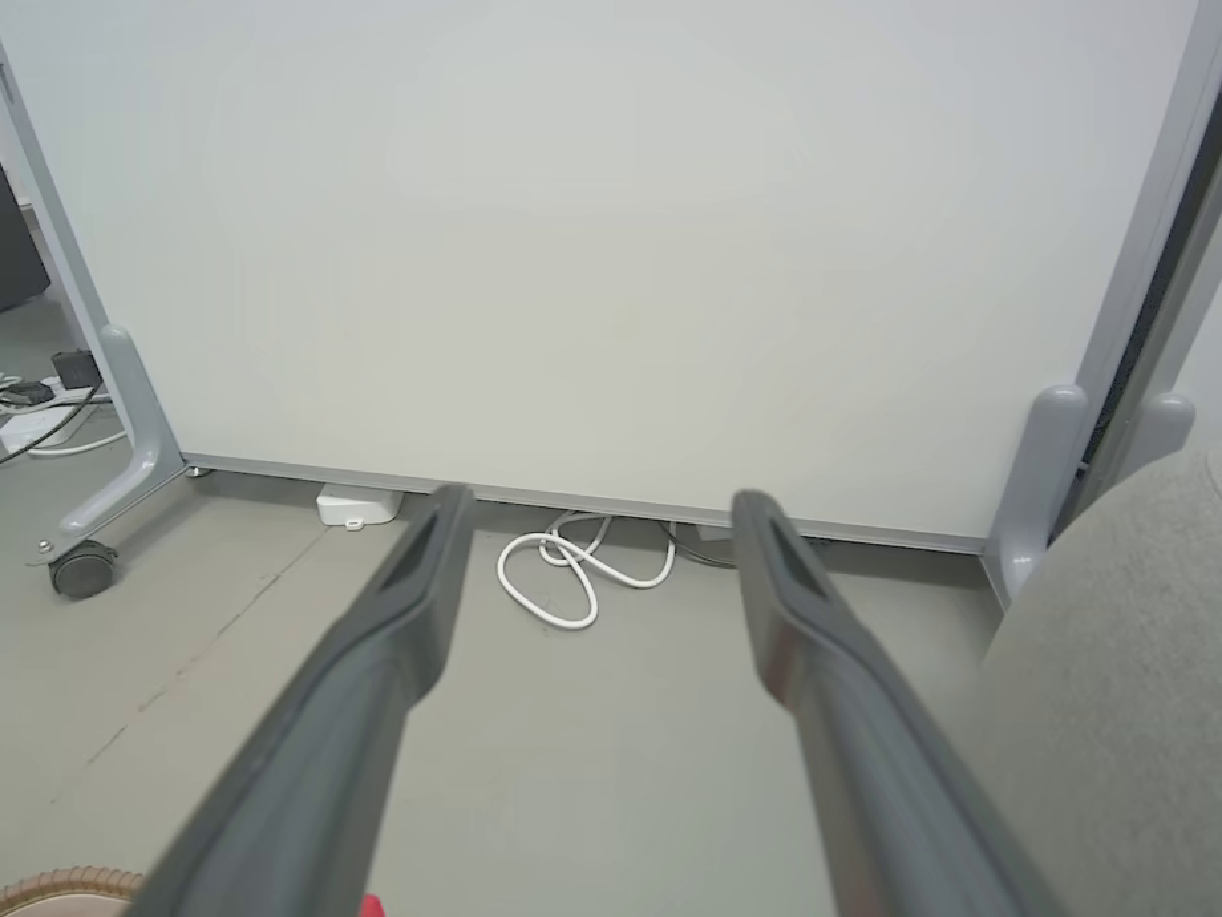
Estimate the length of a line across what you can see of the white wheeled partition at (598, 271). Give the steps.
Physical span ≈ 95.0 cm
Endpoints: (93, 271), (1111, 271)
Span in the image = 1111 - 93 = 1018 px
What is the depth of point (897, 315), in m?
0.520
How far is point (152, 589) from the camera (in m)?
0.710
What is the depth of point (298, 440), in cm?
74.7
